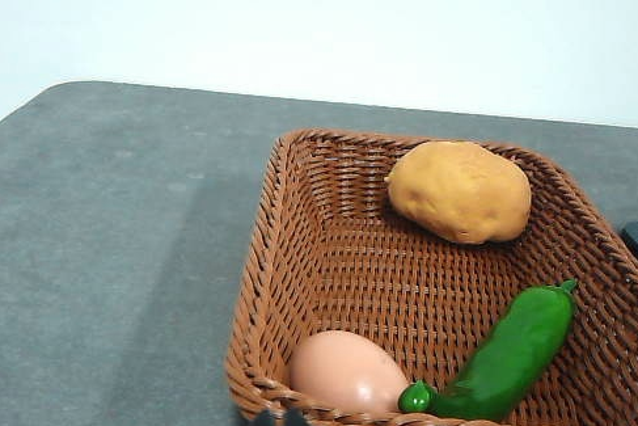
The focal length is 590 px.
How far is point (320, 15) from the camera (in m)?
0.67
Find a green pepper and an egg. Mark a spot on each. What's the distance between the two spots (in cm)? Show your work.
Green pepper: pixel (524, 341), depth ≈ 28.8 cm
Egg: pixel (341, 368), depth ≈ 25.5 cm
Gap across the image ≈ 9.2 cm
Depth gap = 28.8 - 25.5 = 3.3 cm
Straight-line distance = sqrt(gap across the image^2 + depth gap^2) = sqrt(9.2^2 + 3.3^2) = 9.8 cm
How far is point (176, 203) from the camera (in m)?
0.47
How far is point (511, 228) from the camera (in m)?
0.39
